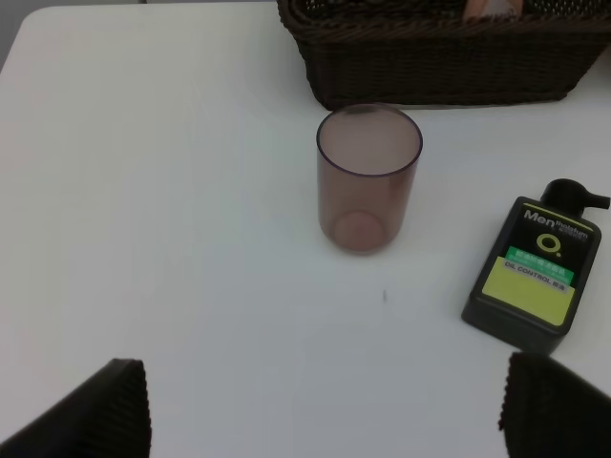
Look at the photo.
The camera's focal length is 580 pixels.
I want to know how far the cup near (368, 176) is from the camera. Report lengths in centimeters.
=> 36.4 cm
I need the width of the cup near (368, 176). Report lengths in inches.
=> 2.5 in
